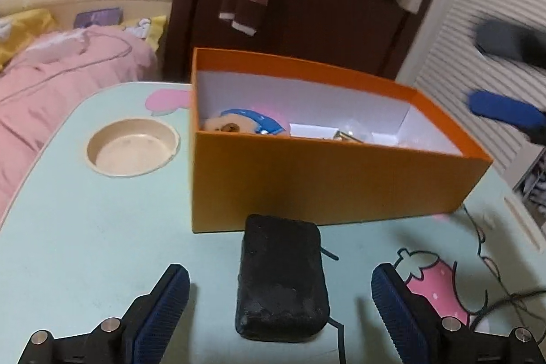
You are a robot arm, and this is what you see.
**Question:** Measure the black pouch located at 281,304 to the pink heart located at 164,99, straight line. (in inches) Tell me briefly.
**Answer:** Straight-line distance, the black pouch located at 281,304 to the pink heart located at 164,99: 9.0 inches.

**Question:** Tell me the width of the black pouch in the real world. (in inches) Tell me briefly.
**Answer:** From the image, the width of the black pouch is estimated at 1.5 inches.

